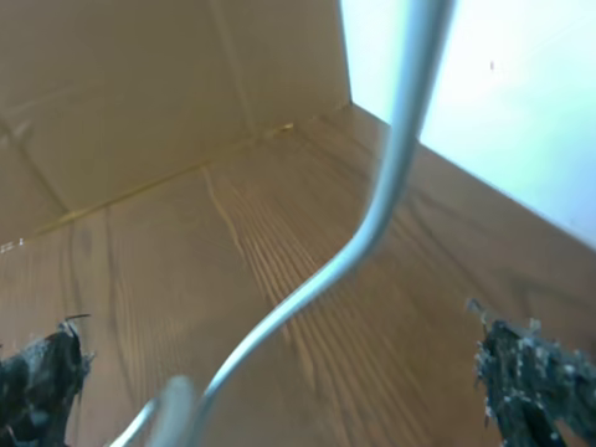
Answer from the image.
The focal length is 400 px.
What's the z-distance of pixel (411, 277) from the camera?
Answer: 0.492 metres
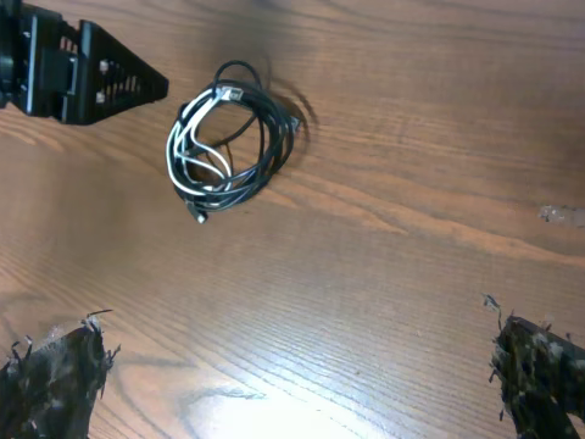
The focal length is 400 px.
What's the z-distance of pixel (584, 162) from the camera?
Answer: 0.325 metres
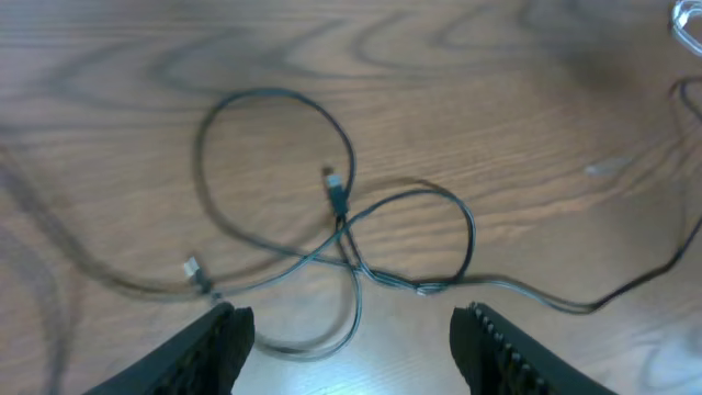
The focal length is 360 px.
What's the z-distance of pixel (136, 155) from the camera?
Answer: 0.322 metres
